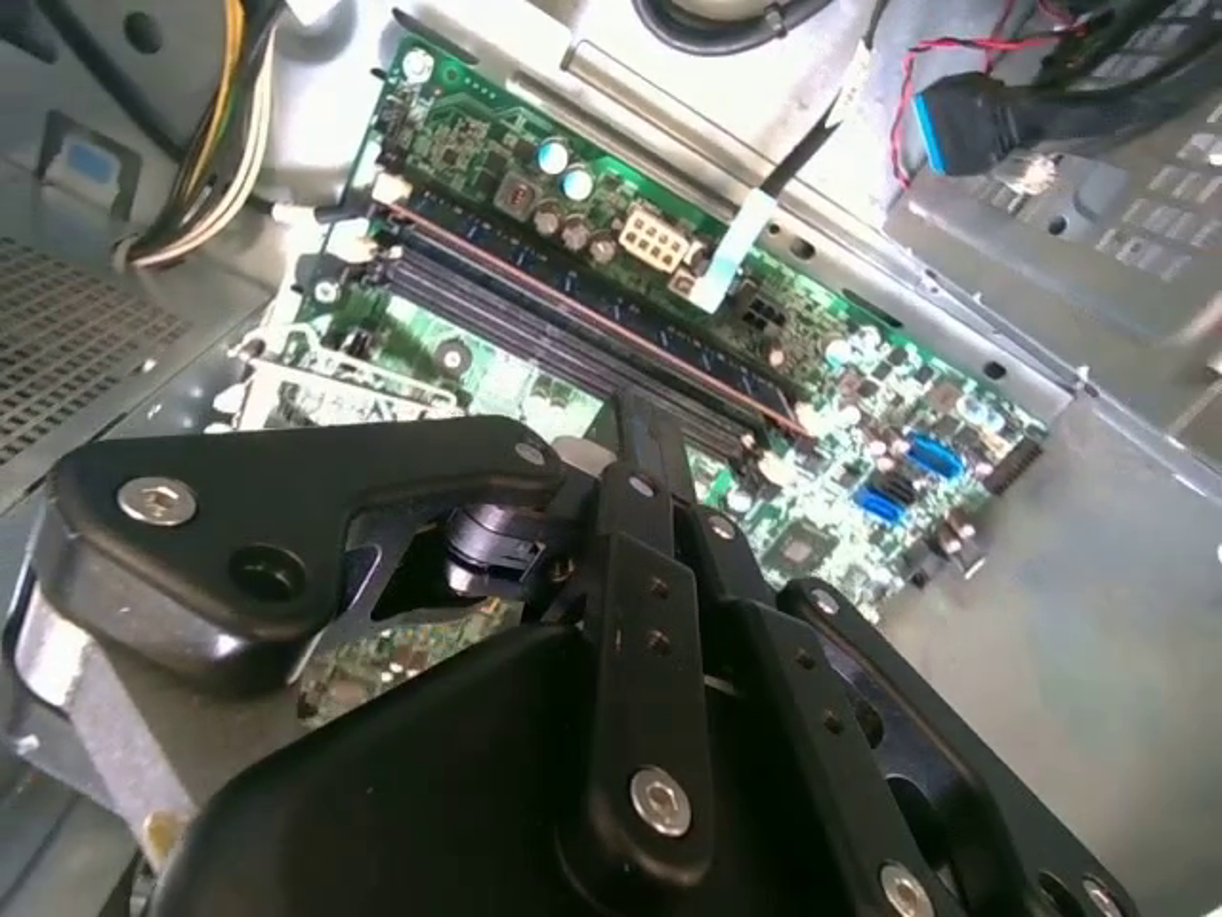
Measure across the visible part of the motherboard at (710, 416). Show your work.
True size ≈ 24.5 cm
Opposite edges: (330, 229), (983, 551)
Size in the image = √((983 − 330)² + (551 − 229)²) = 728 px
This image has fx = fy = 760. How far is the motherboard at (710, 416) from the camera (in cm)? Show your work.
Distance from the camera = focal length × true size ÷ size in the image = 760 × 24.5 ÷ 728 = 25.6 cm
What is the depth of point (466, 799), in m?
0.063
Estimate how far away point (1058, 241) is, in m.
0.158
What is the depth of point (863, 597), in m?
0.299
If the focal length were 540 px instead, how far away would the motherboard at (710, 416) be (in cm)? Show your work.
Distance from the camera = focal length × true size ÷ size in the image = 540 × 24.5 ÷ 728 = 18.2 cm
